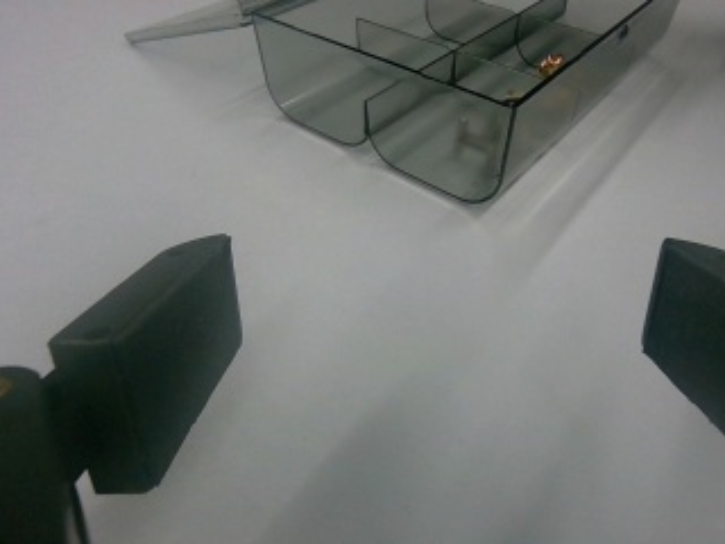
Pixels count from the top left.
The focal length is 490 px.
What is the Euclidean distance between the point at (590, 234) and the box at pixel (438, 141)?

6.4 cm

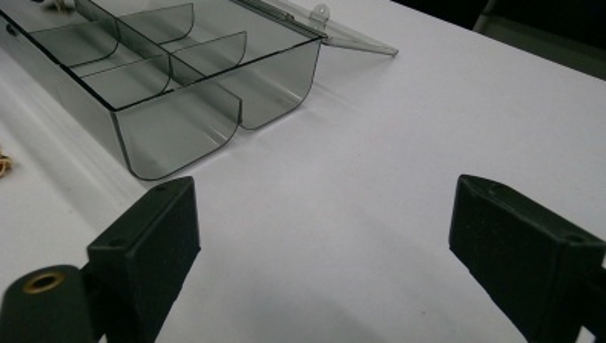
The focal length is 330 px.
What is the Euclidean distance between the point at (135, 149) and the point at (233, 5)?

13.9 cm

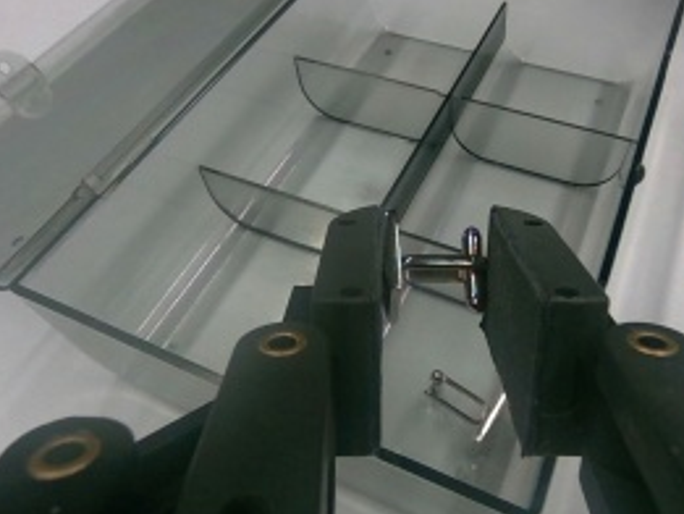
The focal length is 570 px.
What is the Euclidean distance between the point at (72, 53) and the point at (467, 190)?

19.6 cm

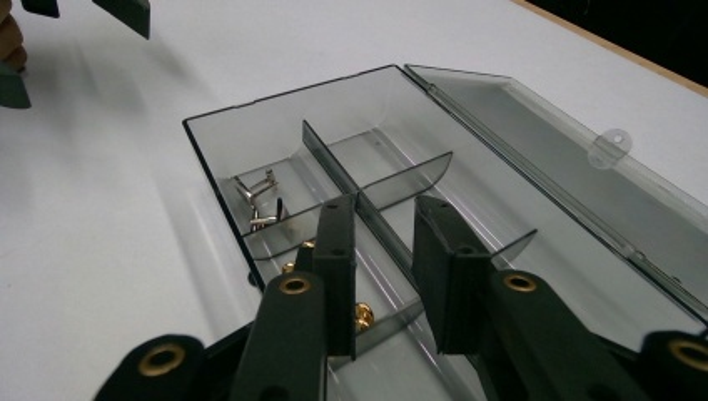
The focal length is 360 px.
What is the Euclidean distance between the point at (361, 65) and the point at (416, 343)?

22.5 cm

